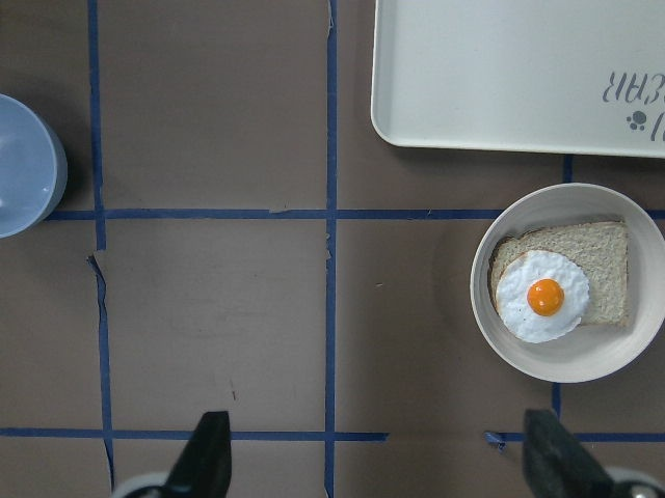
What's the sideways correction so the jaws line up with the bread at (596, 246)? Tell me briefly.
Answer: Around 0.247 m right.
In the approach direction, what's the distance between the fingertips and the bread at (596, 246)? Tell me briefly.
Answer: 0.321 m from the fingertips.
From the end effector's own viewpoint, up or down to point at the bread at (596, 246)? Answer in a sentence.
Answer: Go up.
